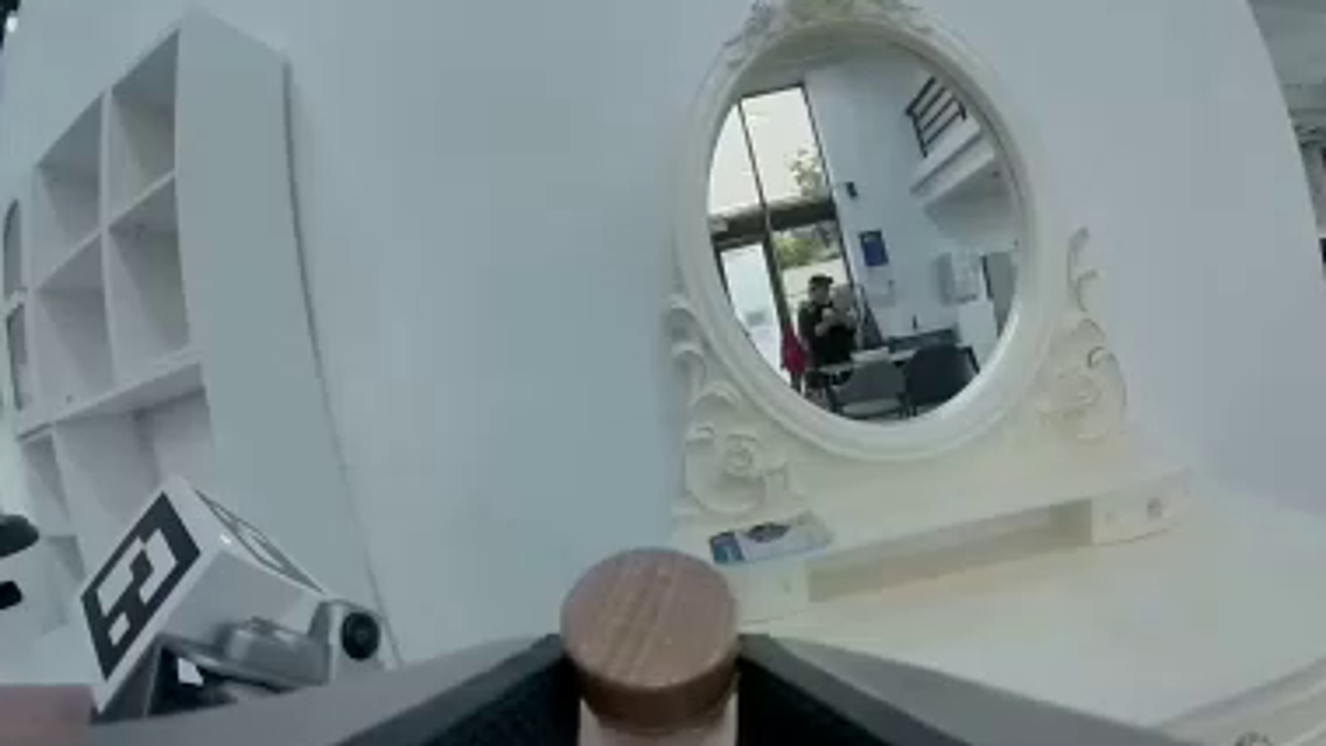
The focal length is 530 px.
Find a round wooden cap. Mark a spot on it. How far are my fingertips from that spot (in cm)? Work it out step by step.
Where the fingertips would meet: at (629, 623), depth ≈ 10.7 cm
Round wooden cap: at (652, 639), depth ≈ 7.6 cm
Forward = object depth − fingertip depth = 7.6 − 10.7 = -3.1 cm
Right of the fingertips ≈ 0.6 cm
Down from the fingertips ≈ -1.3 cm
Straight-line distance = √(forward² + right² + down²) = √((-3.1)² + 0.6² + (-1.3)²) = 3.4 cm
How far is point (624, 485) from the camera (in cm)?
82.1
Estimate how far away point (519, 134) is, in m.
0.82
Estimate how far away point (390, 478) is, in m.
0.93
